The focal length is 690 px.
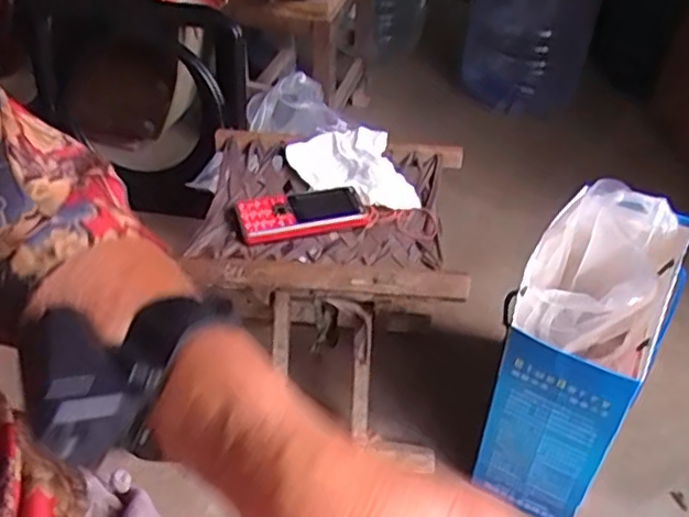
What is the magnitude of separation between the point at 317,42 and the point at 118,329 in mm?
891

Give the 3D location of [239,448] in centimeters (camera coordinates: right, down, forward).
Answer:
(-3.7, 6.7, 24.7)

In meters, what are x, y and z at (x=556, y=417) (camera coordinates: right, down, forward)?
(0.204, 0.153, 0.668)

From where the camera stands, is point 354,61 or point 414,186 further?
point 354,61

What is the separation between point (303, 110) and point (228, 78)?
0.413ft

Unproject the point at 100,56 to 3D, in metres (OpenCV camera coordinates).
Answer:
(-0.390, -0.323, 1.112)

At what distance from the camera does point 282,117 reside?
1115mm

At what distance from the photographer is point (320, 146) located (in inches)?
30.09

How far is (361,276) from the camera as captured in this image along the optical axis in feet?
2.070

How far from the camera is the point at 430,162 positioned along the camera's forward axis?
2.548ft

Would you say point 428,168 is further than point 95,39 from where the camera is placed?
No

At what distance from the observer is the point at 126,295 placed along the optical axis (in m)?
0.308

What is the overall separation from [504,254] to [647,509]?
0.451 metres

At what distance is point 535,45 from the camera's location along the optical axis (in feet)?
4.485

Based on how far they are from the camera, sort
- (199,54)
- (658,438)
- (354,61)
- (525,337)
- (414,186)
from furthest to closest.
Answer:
1. (354,61)
2. (199,54)
3. (658,438)
4. (414,186)
5. (525,337)

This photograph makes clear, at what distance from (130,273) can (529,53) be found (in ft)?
4.101

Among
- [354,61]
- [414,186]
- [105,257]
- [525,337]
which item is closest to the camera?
[105,257]

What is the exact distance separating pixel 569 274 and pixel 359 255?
1.118 ft

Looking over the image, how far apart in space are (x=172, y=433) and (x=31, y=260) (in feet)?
0.366

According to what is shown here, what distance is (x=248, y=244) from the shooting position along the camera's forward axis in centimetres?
66.9

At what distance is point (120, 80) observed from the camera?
3.689ft

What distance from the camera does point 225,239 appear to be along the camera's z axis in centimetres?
69.3

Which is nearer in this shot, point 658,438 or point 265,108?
point 658,438
